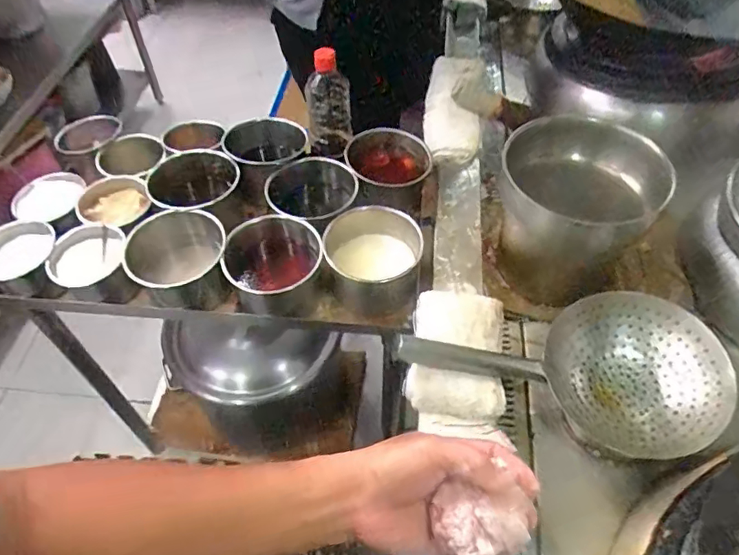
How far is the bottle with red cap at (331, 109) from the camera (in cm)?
89.1
